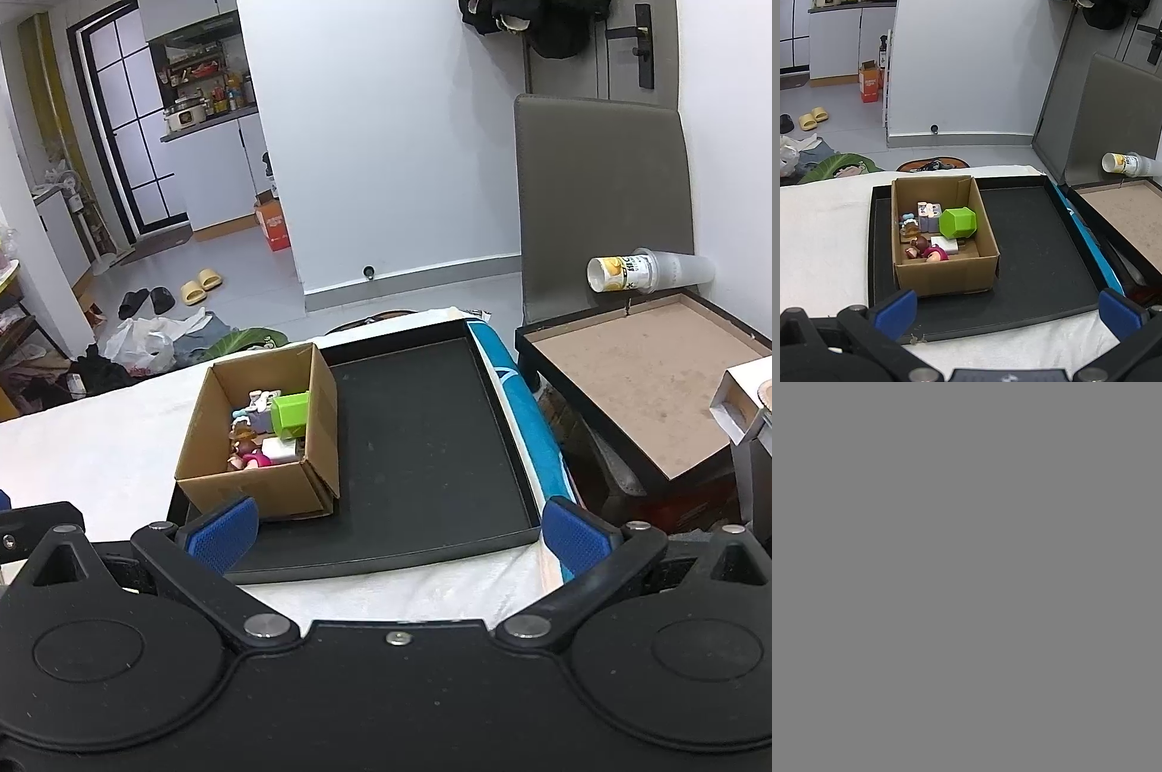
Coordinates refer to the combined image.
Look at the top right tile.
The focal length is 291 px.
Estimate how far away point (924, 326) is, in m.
0.419
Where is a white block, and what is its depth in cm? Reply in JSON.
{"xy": [945, 244], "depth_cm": 51.7}
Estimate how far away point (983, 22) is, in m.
1.225
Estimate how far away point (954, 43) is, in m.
1.264
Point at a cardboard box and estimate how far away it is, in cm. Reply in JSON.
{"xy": [943, 270], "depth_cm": 40.7}
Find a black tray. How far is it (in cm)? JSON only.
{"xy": [1043, 243], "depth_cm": 60.2}
